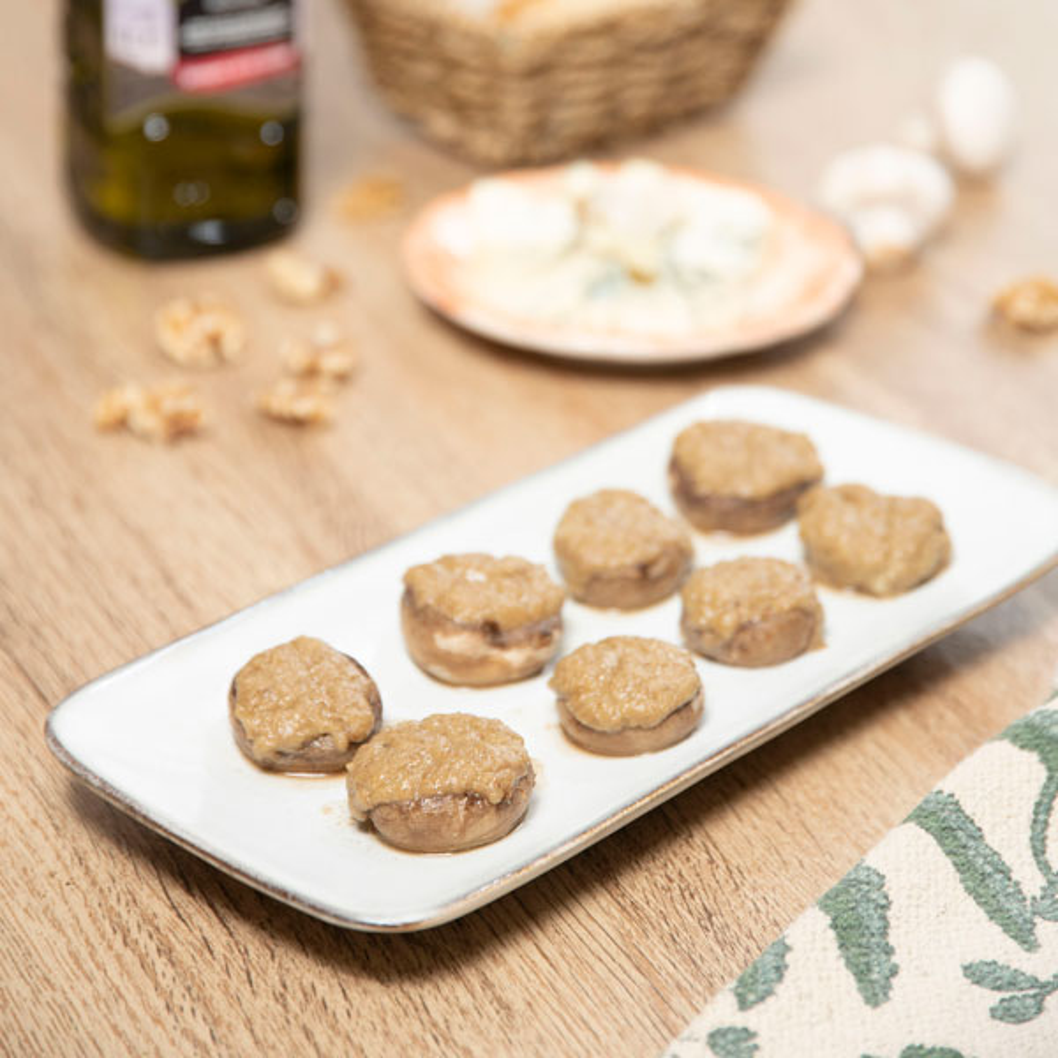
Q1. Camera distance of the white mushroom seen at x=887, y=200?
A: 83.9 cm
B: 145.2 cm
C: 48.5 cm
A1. A

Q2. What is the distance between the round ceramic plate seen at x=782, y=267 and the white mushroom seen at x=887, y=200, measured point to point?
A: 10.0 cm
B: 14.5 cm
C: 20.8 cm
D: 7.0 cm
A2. D

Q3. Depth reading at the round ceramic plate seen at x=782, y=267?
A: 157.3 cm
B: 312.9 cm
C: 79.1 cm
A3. C

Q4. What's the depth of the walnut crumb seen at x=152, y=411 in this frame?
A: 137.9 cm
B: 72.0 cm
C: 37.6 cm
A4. B

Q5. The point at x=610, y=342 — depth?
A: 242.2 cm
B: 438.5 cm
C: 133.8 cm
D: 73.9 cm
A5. D

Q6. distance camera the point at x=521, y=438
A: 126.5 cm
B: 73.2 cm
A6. B

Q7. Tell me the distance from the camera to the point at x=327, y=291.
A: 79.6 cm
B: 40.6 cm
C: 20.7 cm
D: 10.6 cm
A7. A

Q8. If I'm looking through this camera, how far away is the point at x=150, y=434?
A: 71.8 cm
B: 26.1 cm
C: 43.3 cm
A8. A

